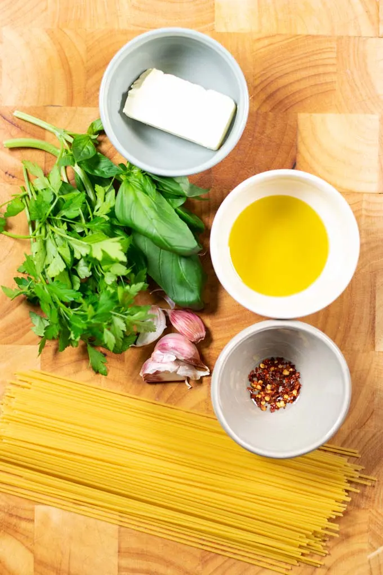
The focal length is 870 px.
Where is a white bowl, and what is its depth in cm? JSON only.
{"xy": [333, 226], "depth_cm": 56.9}
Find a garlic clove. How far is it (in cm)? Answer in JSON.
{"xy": [170, 371], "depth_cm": 59.9}
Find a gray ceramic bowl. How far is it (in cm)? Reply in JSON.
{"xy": [186, 66], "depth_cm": 58.7}
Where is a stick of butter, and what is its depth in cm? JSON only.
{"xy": [179, 108], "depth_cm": 57.0}
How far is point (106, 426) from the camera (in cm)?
60.9
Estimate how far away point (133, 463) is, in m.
0.61
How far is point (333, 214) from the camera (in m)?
0.57
